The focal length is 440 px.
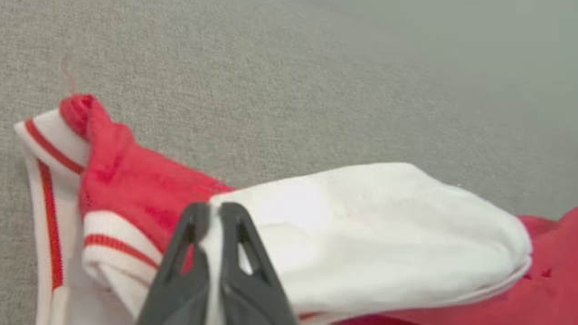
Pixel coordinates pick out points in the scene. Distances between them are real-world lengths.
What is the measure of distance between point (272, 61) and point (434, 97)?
170 millimetres

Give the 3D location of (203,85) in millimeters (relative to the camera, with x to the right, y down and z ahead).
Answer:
(-48, -44, 250)

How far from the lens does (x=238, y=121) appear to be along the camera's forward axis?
0.802 ft

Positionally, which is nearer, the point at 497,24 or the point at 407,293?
the point at 407,293

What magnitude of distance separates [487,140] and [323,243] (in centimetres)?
31.2

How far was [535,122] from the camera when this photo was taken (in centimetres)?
50.0

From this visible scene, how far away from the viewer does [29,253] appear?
0.144 m

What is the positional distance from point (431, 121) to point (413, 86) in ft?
0.152

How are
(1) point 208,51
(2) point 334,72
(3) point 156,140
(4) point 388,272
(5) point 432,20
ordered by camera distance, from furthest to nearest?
(5) point 432,20 → (2) point 334,72 → (1) point 208,51 → (3) point 156,140 → (4) point 388,272

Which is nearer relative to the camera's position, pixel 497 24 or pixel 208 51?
pixel 208 51

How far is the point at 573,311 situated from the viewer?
0.863 ft

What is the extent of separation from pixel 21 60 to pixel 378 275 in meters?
0.184

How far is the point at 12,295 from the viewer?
13.3 cm

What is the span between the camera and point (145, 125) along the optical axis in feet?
0.681

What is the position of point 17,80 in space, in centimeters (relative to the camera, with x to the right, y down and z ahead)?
(-12.3, -3.8, 18.7)

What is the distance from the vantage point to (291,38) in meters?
0.352

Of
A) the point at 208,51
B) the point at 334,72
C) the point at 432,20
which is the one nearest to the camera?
the point at 208,51

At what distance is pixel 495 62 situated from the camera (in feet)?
3.300

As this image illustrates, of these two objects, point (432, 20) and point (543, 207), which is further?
point (432, 20)

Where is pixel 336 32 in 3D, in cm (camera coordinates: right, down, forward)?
(4.2, -11.5, 40.6)

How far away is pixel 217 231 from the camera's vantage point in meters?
0.092

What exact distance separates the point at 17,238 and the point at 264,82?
0.178 metres

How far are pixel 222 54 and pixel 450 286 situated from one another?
0.197 m
